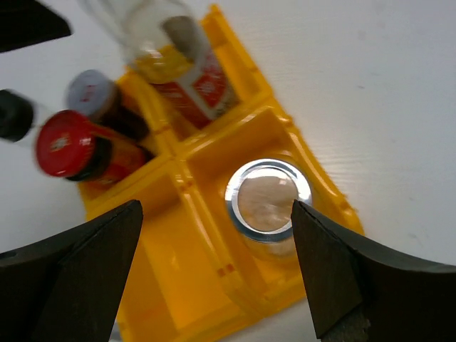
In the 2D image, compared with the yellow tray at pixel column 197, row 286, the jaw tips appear higher.
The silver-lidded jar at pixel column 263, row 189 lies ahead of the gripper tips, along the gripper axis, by 5 centimetres.
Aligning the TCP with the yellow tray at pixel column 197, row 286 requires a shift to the left.
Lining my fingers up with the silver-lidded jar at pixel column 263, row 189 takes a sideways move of 3 centimetres right.
